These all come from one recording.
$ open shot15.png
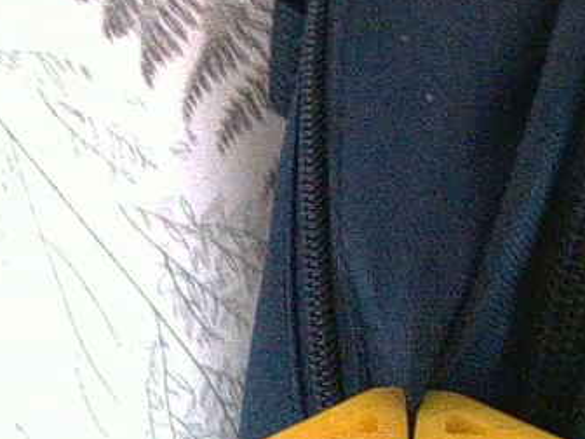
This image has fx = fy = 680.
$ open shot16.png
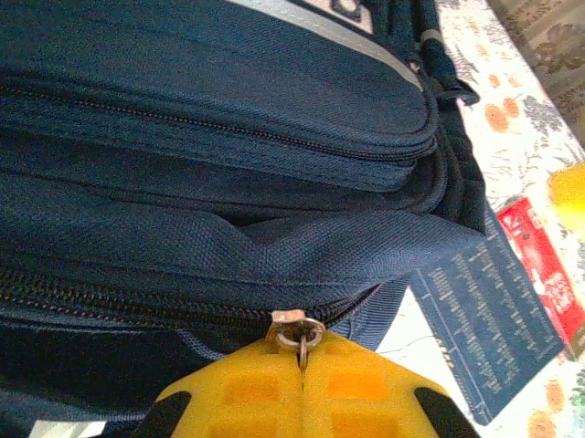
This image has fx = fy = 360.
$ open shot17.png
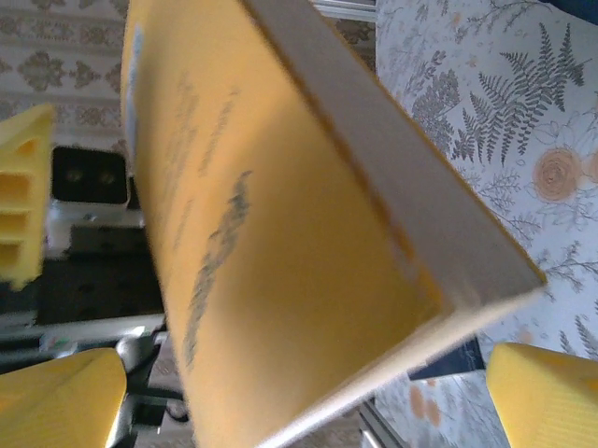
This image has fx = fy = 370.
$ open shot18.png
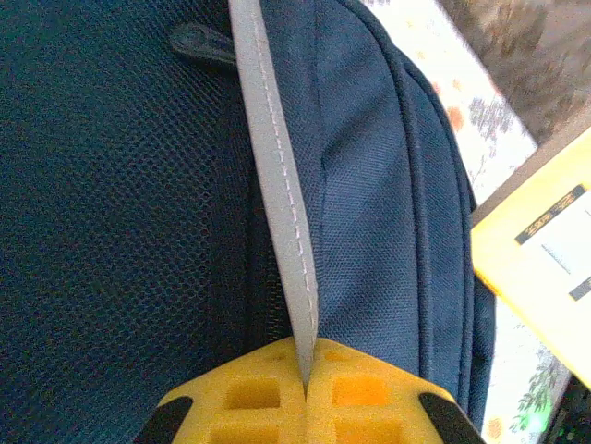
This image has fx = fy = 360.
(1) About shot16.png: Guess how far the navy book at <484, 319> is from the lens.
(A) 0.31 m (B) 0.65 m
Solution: A
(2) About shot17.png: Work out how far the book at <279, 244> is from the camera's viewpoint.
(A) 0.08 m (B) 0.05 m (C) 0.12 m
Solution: A
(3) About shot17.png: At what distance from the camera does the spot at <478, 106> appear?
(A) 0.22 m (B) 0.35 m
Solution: B
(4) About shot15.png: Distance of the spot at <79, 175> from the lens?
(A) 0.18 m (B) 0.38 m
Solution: A
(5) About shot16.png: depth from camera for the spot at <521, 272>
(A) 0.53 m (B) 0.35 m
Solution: B
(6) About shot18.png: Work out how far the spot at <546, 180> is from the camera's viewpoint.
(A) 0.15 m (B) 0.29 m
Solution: A
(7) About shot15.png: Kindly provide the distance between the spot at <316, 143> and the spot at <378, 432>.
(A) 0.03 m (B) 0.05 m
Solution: B
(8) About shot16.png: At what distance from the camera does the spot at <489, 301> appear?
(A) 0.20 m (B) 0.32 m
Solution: B
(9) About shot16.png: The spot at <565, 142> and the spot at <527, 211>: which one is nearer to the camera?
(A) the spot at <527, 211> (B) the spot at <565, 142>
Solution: A
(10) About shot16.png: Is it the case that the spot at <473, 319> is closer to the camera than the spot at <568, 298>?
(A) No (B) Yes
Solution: B
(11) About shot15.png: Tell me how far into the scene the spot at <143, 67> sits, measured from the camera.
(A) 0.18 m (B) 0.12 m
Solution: A
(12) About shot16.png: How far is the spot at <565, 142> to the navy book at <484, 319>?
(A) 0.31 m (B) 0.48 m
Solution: A
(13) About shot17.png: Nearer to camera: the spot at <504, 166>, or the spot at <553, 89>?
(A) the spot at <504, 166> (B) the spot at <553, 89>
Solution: B
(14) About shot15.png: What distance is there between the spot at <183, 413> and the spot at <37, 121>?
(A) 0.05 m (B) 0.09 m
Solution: B
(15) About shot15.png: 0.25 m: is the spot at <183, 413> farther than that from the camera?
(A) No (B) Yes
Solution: A
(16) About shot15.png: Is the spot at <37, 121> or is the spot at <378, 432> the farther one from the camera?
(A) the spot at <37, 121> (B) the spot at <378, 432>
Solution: A
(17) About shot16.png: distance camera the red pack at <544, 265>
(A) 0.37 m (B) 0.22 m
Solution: A
